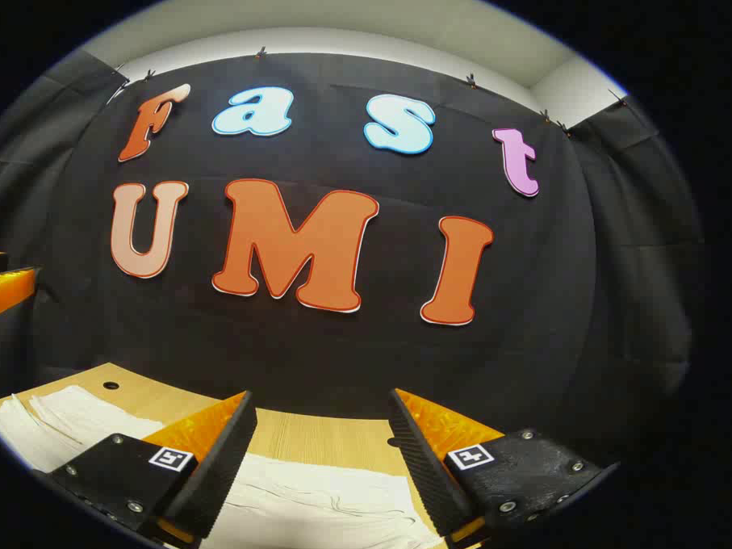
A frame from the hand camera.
point (375,242) camera distance	589 mm.
point (118,201) distance from viewpoint	438 mm.
depth to point (153,230)	475 mm.
point (459,236) rearward offset from point (252,185)	115 mm.
point (252,185) to point (118,201) dist	422 mm.
point (268,107) z-depth	502 mm.
measured depth of point (161,140)	451 mm.
